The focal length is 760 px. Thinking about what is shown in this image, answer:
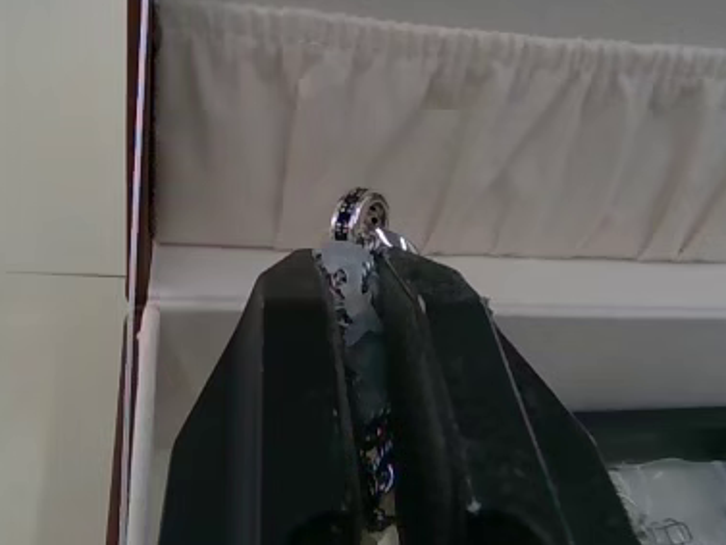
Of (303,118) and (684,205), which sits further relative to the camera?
(684,205)

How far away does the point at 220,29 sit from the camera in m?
0.151

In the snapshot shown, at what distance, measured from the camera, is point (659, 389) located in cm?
20.3

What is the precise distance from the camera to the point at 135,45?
0.461ft

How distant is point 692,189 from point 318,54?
0.101 meters

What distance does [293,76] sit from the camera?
159 mm

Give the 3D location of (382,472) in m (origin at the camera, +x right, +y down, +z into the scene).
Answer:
(0.002, 0.021, 0.083)

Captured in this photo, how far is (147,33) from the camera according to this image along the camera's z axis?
14.4cm

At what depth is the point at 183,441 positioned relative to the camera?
67mm

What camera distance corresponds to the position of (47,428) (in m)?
0.199

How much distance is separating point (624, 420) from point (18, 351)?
166 millimetres

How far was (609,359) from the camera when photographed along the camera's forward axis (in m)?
0.192

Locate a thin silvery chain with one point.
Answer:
(361, 318)

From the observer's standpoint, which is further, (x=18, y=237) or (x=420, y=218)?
(x=18, y=237)

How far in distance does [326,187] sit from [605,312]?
71mm

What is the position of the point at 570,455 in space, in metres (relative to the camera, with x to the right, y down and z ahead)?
(0.017, 0.015, 0.068)

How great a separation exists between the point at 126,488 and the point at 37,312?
0.109m

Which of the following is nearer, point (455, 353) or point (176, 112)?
point (455, 353)
